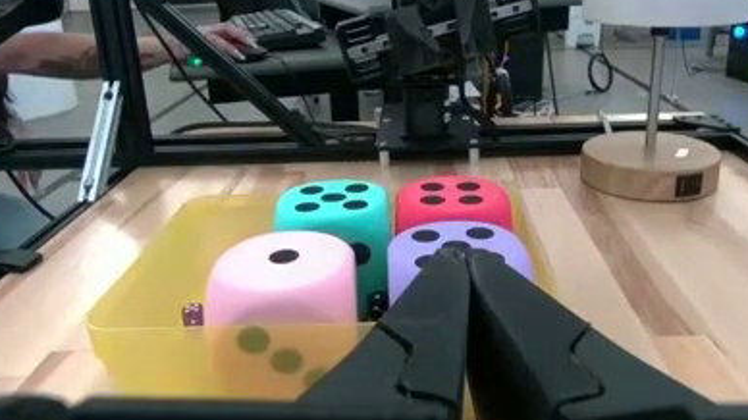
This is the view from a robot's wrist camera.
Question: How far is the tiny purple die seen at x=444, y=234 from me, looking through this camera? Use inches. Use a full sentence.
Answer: From where the picture was taken, the tiny purple die seen at x=444, y=234 is about 14.7 in away.

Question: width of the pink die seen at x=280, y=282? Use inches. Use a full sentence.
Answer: The span of the pink die seen at x=280, y=282 from edge to edge is 3.1 in.

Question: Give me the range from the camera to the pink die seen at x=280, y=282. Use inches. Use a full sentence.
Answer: The range from the camera to the pink die seen at x=280, y=282 is 13.0 in.

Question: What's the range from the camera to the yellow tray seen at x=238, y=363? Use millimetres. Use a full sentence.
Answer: From the viewpoint of this photo, the yellow tray seen at x=238, y=363 is 327 mm away.

